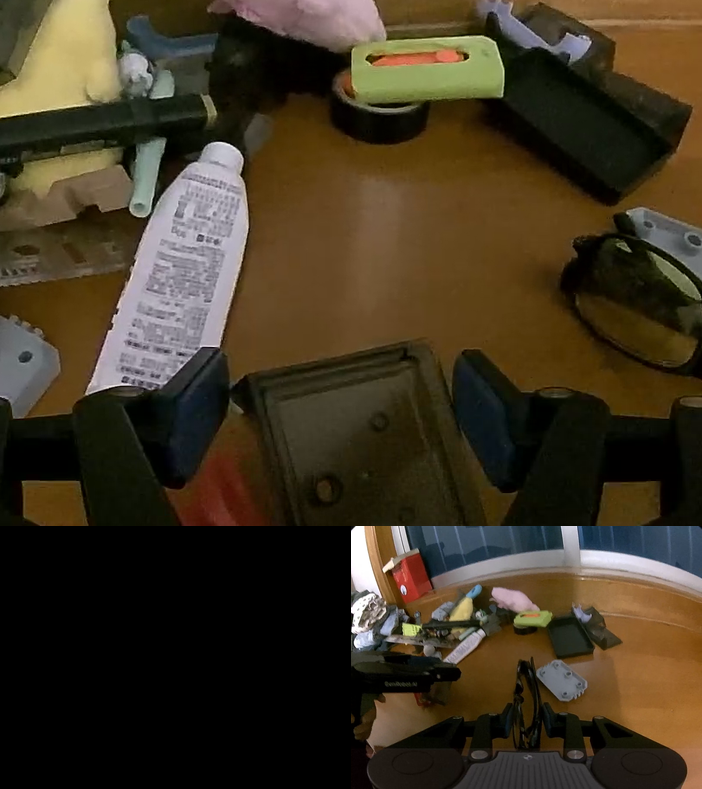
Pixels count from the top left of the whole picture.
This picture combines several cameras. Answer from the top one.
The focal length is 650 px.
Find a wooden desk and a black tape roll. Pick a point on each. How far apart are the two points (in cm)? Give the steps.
Wooden desk: at (417, 239), depth: about 25.3 cm
Black tape roll: at (378, 117), depth: about 29.0 cm
Gap across the image: about 5.5 cm
Depth gap = 29.0 - 25.3 = 3.7 cm
Distance = sqrt(gap across the image^2 + depth gap^2) = sqrt(5.5^2 + 3.7^2) = 6.6 cm
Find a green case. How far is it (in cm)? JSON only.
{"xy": [426, 65], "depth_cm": 29.1}
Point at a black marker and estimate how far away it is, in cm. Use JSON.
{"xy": [18, 143], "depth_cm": 20.3}
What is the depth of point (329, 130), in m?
0.302
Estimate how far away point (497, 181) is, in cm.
28.5
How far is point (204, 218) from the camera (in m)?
0.234
